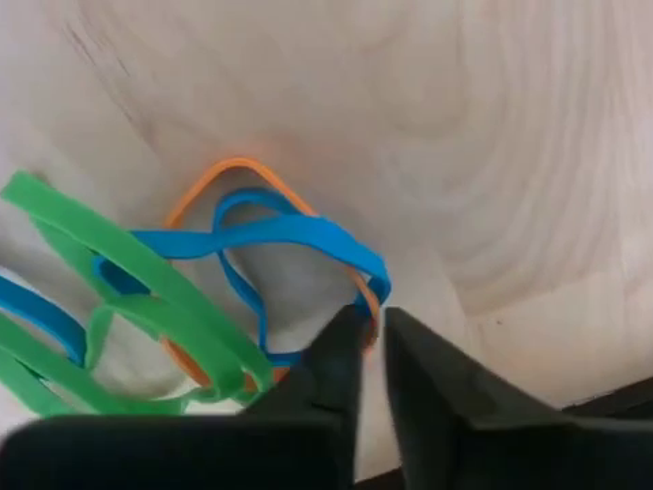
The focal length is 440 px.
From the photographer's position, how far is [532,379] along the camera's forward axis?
0.147 metres

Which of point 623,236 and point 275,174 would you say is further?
point 623,236

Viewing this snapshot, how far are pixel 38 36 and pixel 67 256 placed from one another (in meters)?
0.044

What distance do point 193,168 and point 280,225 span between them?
0.073 ft

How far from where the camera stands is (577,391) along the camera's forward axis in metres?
0.154

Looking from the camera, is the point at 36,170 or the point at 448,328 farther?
the point at 448,328

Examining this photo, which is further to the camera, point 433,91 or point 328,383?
point 433,91

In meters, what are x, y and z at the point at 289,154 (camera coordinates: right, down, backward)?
(-0.008, -0.019, -0.094)

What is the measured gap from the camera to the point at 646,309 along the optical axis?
0.442 ft

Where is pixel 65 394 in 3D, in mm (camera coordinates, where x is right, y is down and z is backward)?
(-73, 42, -123)

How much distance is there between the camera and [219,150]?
92 mm

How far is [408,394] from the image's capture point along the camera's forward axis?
0.270 ft

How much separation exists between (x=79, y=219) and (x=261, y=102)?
4.3 centimetres

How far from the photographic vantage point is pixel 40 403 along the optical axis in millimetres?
119

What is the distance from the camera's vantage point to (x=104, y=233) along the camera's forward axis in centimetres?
8.9

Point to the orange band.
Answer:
(372, 294)

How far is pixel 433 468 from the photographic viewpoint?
0.070m

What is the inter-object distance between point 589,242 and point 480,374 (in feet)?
0.230
